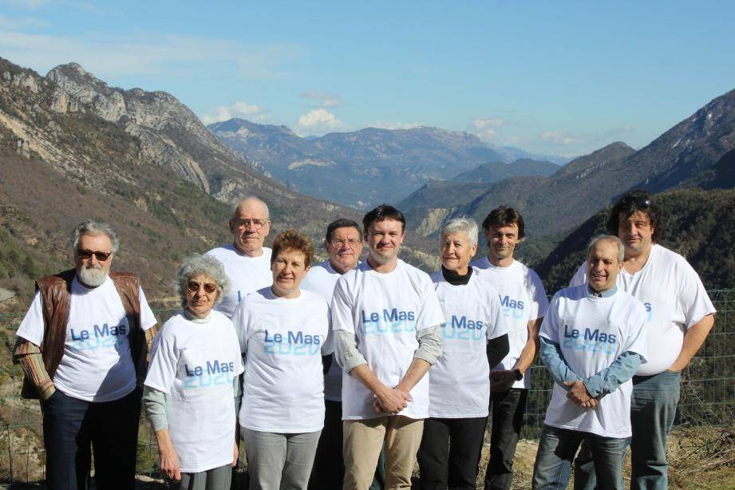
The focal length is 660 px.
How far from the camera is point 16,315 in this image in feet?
18.1

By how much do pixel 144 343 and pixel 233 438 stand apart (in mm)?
853

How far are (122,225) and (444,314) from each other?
2324 inches

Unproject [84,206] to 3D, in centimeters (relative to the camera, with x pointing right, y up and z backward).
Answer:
(-2356, 323, -5494)

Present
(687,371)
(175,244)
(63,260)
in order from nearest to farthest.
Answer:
(687,371) → (63,260) → (175,244)

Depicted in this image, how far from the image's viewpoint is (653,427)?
404cm

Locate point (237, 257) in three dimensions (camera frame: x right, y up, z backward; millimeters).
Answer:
(-873, -83, -4418)

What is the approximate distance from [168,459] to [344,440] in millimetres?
994

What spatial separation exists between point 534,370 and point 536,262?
6156 centimetres

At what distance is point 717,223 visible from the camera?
1815 inches

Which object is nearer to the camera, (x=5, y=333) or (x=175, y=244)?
(x=5, y=333)

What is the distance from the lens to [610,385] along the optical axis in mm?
3707

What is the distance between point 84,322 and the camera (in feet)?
12.3

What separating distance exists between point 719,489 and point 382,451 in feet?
9.04

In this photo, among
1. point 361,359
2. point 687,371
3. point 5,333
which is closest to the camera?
point 361,359

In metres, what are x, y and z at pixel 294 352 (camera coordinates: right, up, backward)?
(-0.41, -0.60, -3.65)

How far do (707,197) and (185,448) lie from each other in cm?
5435

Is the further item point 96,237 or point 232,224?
point 232,224

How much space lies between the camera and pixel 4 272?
30.9m

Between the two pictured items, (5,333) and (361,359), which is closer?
(361,359)

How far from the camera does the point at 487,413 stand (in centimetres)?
402

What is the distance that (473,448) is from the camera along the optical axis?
13.2 feet

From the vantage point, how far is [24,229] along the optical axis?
42.2m
